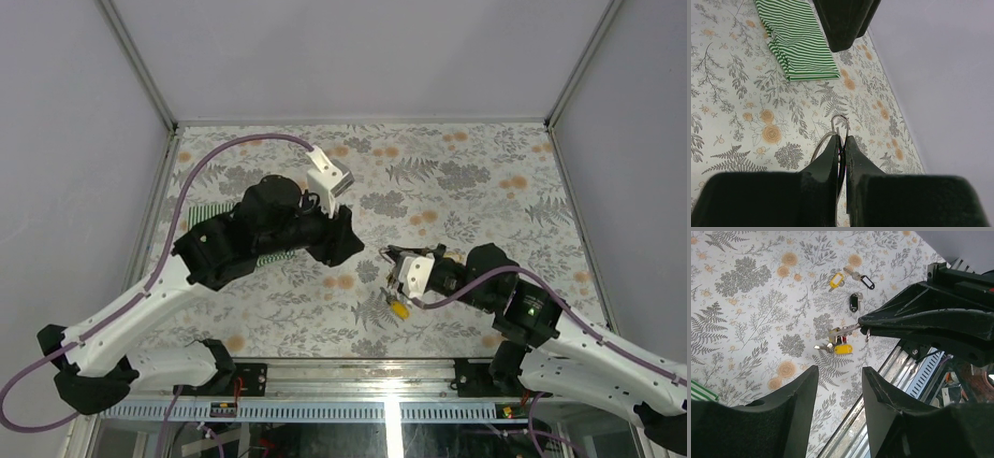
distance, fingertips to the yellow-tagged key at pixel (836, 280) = 39.8 centimetres
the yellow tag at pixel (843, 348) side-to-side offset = right 0.4 centimetres
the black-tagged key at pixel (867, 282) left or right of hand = right
